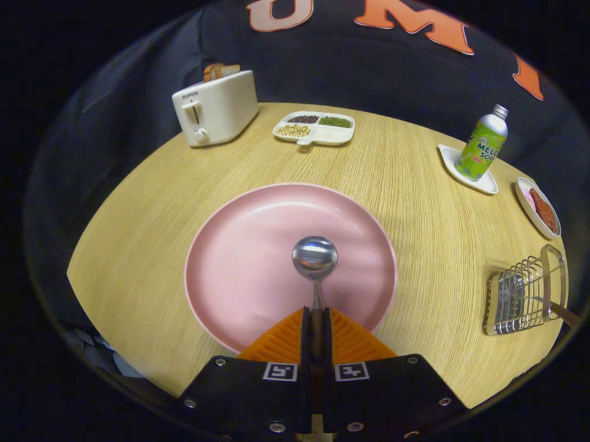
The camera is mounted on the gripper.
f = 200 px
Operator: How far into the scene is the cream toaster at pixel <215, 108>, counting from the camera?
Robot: 30.7 centimeters
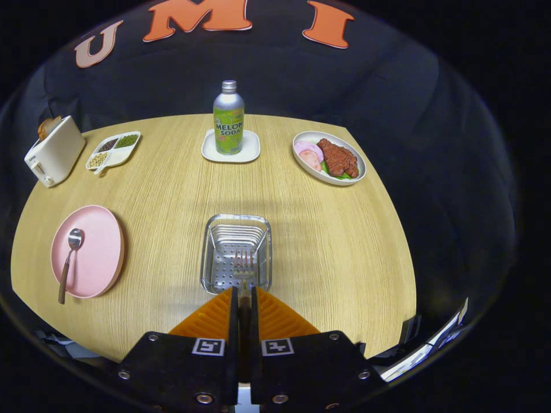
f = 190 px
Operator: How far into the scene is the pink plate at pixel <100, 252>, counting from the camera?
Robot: 21.7 centimeters
